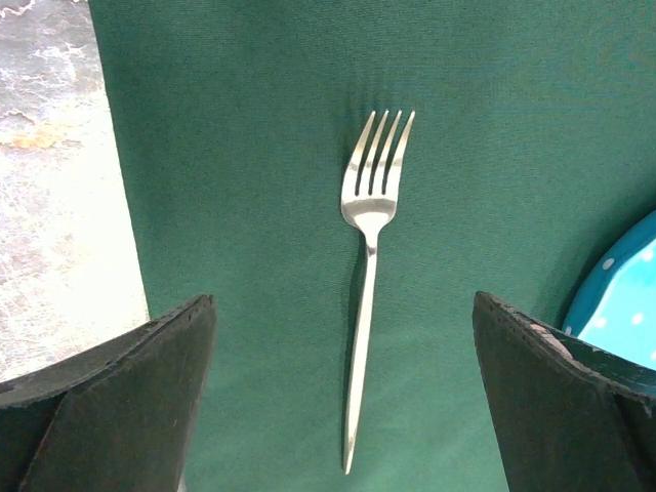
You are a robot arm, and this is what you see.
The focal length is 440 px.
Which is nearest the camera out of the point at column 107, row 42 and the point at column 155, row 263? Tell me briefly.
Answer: Looks like the point at column 107, row 42.
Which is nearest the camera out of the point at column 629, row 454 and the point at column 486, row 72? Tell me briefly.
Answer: Looks like the point at column 629, row 454.
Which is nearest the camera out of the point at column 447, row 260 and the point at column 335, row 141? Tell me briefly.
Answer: Looks like the point at column 335, row 141.
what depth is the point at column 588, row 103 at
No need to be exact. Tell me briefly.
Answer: Roughly 0.21 metres from the viewpoint.
